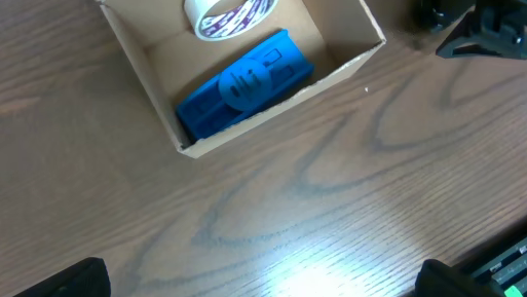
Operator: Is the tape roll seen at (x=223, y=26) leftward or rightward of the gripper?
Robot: left
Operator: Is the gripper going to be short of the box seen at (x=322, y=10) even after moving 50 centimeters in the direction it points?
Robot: No
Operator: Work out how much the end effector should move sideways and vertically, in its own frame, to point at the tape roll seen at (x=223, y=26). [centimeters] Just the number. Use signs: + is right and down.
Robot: -3.6, -4.4
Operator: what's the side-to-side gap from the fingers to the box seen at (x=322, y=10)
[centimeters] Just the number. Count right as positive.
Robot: 6.6
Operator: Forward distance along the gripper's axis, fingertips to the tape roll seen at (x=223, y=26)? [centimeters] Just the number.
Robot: 29.6
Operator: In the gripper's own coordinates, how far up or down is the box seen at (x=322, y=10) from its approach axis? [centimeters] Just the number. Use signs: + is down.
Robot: -5.8
